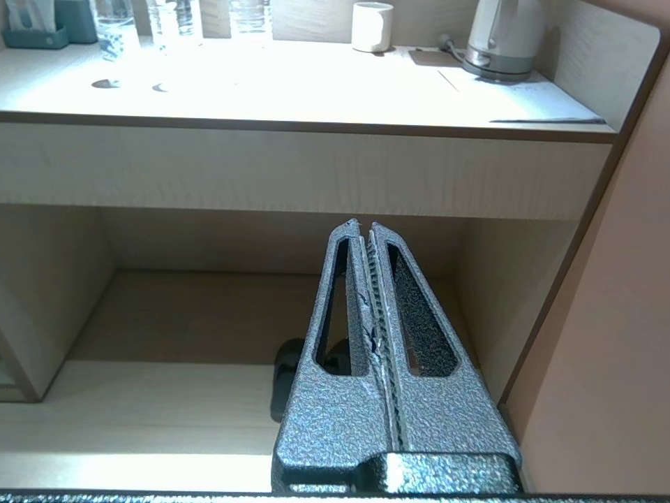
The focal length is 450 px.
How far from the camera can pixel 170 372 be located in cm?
121.2

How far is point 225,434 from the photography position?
1.08 metres

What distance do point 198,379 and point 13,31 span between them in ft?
2.94

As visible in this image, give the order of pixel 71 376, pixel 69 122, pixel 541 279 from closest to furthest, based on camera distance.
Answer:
pixel 69 122 → pixel 541 279 → pixel 71 376

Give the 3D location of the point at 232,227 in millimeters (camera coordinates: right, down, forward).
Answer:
(-324, -76, 1422)

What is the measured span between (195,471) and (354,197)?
2.372ft

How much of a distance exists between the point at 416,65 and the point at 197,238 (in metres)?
0.86

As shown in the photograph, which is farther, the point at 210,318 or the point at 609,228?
the point at 210,318

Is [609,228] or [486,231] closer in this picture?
[609,228]

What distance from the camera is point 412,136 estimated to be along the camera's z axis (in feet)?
2.29

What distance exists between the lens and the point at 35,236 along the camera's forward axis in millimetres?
1060

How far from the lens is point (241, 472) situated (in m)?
1.01

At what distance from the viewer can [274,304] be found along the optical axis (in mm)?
1426

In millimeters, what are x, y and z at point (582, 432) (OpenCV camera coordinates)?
(439, 321, 799)

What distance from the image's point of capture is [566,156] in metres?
0.71

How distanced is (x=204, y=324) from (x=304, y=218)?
17.37 inches

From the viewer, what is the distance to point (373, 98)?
77.9 centimetres
